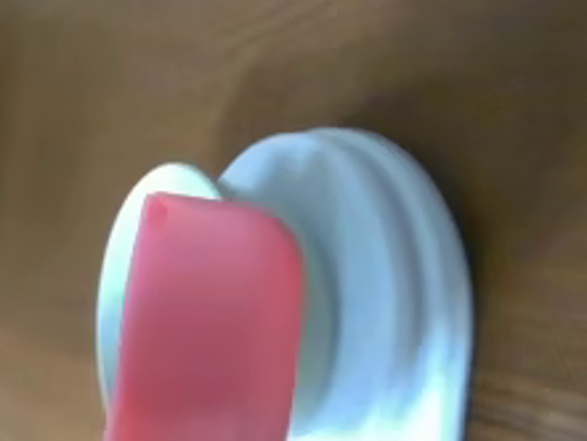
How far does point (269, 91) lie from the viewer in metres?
0.43

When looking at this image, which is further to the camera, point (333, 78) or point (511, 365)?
point (333, 78)

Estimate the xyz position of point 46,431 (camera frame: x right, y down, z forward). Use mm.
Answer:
(-192, 165, 647)

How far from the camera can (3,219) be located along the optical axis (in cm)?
77.6

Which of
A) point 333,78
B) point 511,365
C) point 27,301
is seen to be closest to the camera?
point 511,365

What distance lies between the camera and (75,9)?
0.66 m

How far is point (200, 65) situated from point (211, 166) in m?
0.06

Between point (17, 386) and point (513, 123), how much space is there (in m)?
0.54

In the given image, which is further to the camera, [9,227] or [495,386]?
[9,227]

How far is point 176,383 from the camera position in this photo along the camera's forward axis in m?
0.11

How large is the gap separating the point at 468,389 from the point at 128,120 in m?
0.33

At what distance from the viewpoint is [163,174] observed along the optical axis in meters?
0.34

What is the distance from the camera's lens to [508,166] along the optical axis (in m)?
0.31

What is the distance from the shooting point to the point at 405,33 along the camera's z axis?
35.7 cm

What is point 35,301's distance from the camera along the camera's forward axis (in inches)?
27.17

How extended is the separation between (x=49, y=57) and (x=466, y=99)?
0.47 m

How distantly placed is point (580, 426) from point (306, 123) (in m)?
0.18

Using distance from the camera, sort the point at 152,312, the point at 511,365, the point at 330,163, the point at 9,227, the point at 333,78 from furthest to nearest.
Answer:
the point at 9,227 > the point at 333,78 > the point at 330,163 > the point at 511,365 > the point at 152,312

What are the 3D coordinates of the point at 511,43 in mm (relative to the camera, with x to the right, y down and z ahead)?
(71, -59, 315)

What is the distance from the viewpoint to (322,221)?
322 mm

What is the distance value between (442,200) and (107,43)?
0.36 meters

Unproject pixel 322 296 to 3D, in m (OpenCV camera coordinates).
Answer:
(0.009, 0.027, 0.312)

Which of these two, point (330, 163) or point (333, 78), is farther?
point (333, 78)
